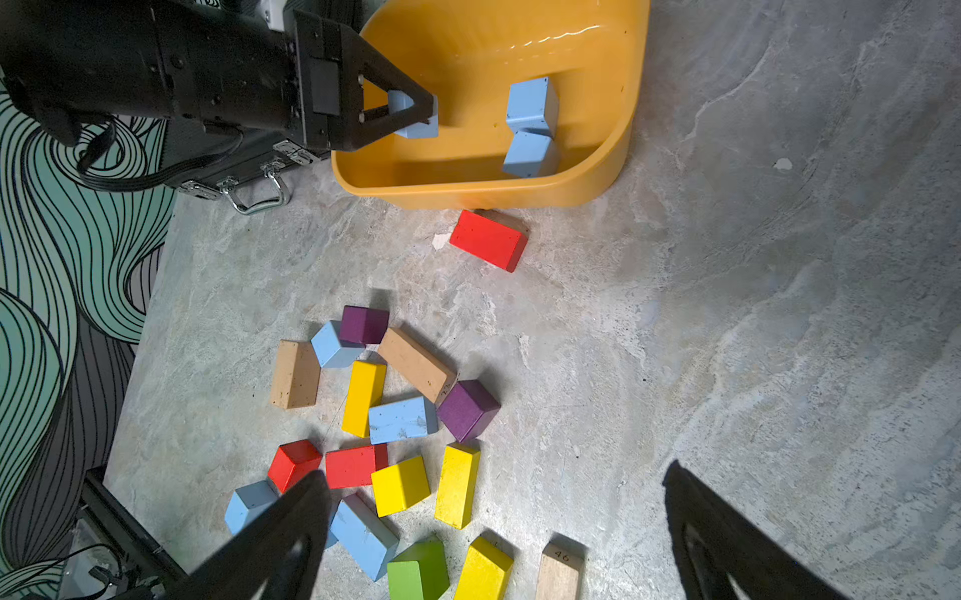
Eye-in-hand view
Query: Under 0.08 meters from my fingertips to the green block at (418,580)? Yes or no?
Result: No.
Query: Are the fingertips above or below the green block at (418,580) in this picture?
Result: Above.
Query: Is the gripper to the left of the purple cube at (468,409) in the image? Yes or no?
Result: No.
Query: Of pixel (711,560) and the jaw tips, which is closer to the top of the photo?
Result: The jaw tips.
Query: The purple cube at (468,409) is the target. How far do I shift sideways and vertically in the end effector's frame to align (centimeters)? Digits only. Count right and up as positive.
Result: [-2, -8]
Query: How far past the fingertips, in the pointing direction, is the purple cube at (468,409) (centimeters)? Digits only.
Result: 12
